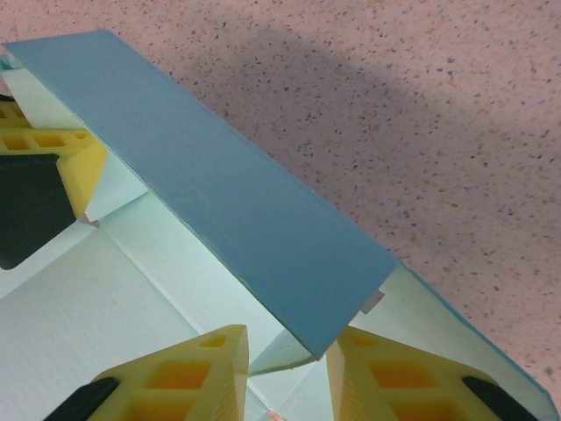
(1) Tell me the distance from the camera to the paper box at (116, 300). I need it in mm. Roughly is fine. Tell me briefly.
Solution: I'd say 206 millimetres.
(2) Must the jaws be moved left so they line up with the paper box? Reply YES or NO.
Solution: YES
